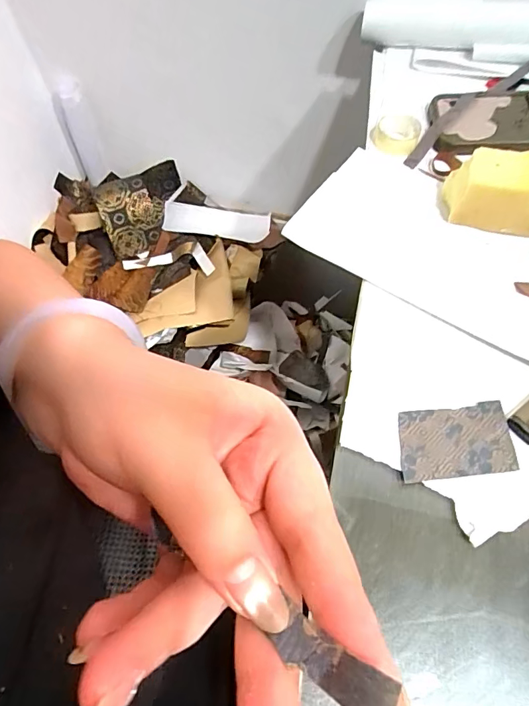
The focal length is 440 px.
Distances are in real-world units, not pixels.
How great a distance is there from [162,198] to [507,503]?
0.758 m

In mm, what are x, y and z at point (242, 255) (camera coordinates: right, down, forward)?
(-40, -177, 805)

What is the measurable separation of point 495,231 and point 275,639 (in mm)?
354

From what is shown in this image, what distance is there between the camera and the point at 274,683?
0.111m

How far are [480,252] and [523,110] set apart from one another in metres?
0.177

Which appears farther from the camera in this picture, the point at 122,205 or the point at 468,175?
the point at 122,205

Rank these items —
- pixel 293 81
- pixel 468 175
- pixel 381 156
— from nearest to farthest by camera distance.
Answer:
pixel 468 175, pixel 381 156, pixel 293 81

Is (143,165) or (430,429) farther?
(143,165)

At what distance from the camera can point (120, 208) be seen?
0.766 meters

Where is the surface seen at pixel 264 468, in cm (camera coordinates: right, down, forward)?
(0.0, 3.9, 15.1)

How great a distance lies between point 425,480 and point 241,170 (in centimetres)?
64.1

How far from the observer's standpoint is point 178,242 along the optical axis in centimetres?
81.7

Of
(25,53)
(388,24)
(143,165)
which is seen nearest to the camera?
(388,24)

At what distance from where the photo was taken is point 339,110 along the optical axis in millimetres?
603

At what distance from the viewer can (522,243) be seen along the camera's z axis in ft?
1.178

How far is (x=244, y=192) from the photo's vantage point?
0.802m

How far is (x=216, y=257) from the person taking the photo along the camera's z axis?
805mm

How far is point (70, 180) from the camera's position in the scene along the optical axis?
79.4 centimetres

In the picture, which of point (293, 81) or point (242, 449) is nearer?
point (242, 449)

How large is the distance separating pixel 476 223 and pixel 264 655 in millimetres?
355

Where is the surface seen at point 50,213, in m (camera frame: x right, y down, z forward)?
(-0.382, -0.249, 0.794)

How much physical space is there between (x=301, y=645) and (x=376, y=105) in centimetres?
56.0

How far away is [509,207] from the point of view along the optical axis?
34.2 centimetres
